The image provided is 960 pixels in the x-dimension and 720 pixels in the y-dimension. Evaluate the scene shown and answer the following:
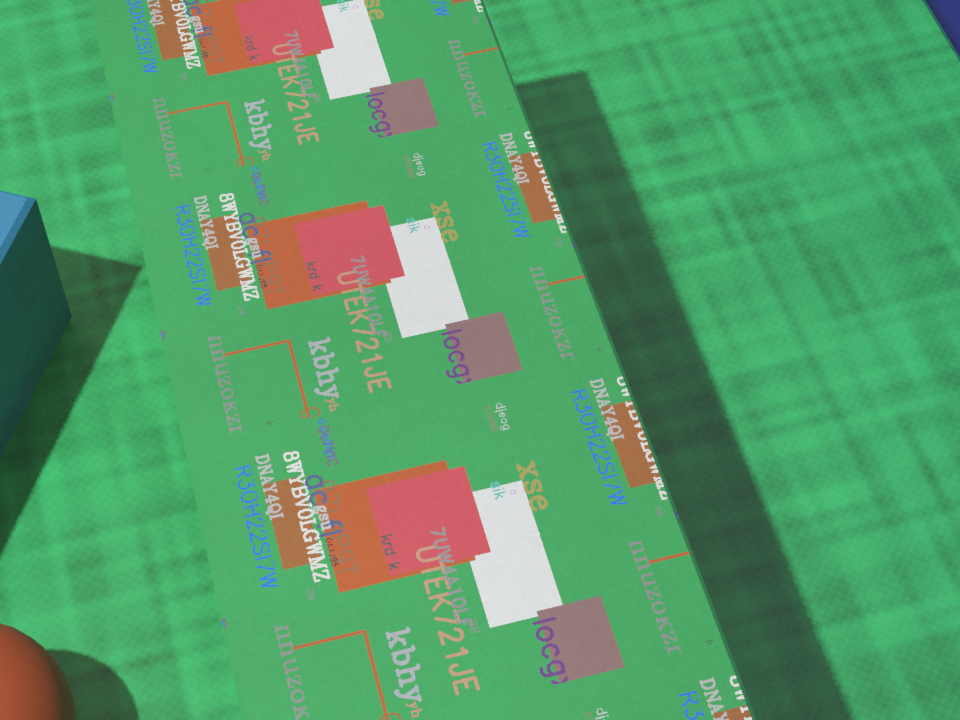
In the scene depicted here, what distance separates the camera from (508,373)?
334mm

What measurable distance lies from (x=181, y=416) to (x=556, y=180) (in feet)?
0.50

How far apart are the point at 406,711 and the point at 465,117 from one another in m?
0.12

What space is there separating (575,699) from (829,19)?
0.24 meters

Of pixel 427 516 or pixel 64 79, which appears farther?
pixel 64 79

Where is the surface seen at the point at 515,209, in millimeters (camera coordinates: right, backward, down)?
(7, -355, -28)

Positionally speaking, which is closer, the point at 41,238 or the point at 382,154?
the point at 382,154

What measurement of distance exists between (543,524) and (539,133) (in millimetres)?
167

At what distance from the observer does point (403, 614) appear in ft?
1.01

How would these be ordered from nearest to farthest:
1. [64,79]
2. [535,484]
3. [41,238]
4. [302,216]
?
[535,484] < [302,216] < [41,238] < [64,79]

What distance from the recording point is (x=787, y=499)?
0.40m

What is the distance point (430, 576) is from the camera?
0.31m

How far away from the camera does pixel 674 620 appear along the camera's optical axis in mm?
306

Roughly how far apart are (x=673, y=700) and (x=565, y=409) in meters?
0.06

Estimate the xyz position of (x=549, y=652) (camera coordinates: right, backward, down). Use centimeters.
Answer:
(1.1, -30.3, 4.6)

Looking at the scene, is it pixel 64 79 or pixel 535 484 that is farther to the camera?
pixel 64 79

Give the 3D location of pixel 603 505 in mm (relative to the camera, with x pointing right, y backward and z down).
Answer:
(21, -318, 24)

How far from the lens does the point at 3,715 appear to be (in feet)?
1.10

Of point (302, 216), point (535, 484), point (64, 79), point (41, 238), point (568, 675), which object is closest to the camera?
point (568, 675)

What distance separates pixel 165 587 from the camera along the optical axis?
15.43 inches

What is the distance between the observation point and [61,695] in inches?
13.73

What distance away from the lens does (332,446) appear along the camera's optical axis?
0.33 m
